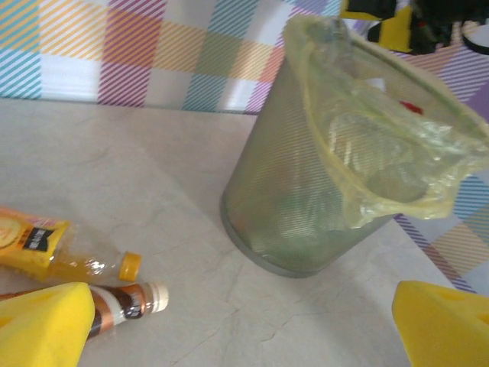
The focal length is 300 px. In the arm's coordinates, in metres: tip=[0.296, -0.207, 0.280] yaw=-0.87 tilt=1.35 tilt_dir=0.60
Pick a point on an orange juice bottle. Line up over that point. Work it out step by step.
Orange juice bottle: pixel (41, 245)
Where the gripper would land: below the image
Gap right in the image: about -0.115 m
Gap up in the image: about 0.129 m
Image right, in the arm's axes = (cos(yaw), sin(yaw)) = (cos(-0.87), sin(-0.87)) = (0.645, -0.764)
Image up, in the arm's axes = (-sin(yaw), cos(yaw)) = (0.764, 0.645)
Move = gap right * image right + gap up * image up = -0.115 * (0.645, -0.764) + 0.129 * (0.764, 0.645) = (0.024, 0.171) m
Goal = tip + move = (0.296, -0.207) + (0.024, 0.171) = (0.320, -0.036) m
Length of the move = sqrt(0.024^2 + 0.171^2) = 0.173 m
Lined up already (within 0.02 m)? 0.173 >= 0.02, so no
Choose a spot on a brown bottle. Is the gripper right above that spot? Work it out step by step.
Brown bottle: pixel (127, 303)
Where the gripper would land: below the image
Gap right in the image: about -0.026 m
Gap up in the image: about 0.101 m
Image right, in the arm's axes = (cos(yaw), sin(yaw)) = (cos(-0.87), sin(-0.87)) = (0.645, -0.764)
Image up, in the arm's axes = (-sin(yaw), cos(yaw)) = (0.764, 0.645)
Move = gap right * image right + gap up * image up = -0.026 * (0.645, -0.764) + 0.101 * (0.764, 0.645) = (0.060, 0.085) m
Goal = tip + move = (0.296, -0.207) + (0.060, 0.085) = (0.356, -0.122) m
Length of the move = sqrt(0.060^2 + 0.085^2) = 0.104 m
Lined up (within 0.02 m)? 0.104 >= 0.02, so no
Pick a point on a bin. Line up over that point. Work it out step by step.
Bin: pixel (306, 213)
Where the gripper would land: below the image
Gap right in the image: about 0.142 m
Gap up in the image: about 0.204 m
Image right, in the arm's axes = (cos(yaw), sin(yaw)) = (cos(-0.87), sin(-0.87)) = (0.645, -0.764)
Image up, in the arm's axes = (-sin(yaw), cos(yaw)) = (0.764, 0.645)
Move = gap right * image right + gap up * image up = 0.142 * (0.645, -0.764) + 0.204 * (0.764, 0.645) = (0.247, 0.023) m
Goal = tip + move = (0.296, -0.207) + (0.247, 0.023) = (0.543, -0.184) m
Length of the move = sqrt(0.247^2 + 0.023^2) = 0.248 m
Lined up already (within 0.02 m)? 0.248 >= 0.02, so no
